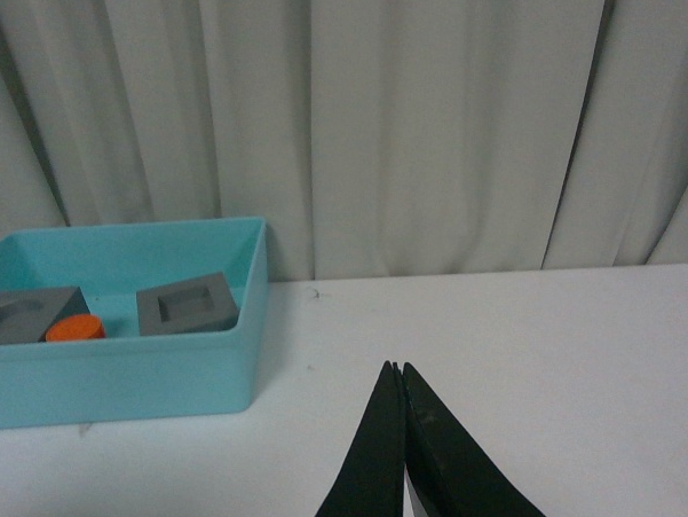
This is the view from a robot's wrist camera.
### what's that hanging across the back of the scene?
it's a light grey curtain.

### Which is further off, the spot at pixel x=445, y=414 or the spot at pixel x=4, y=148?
The spot at pixel x=4, y=148, it's more distant.

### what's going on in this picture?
a dark gripper is pointing over a white table with a teal bin holding grey blocks and a round orange piece, in front of a pale curtain.

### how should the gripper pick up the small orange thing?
gently pinch it by its sides

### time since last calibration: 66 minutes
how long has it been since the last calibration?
it's been 66 minutes since the last calibration.

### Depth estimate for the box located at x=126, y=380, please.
It's 0.391 m away.

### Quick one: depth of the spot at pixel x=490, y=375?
Approximately 0.471 m.

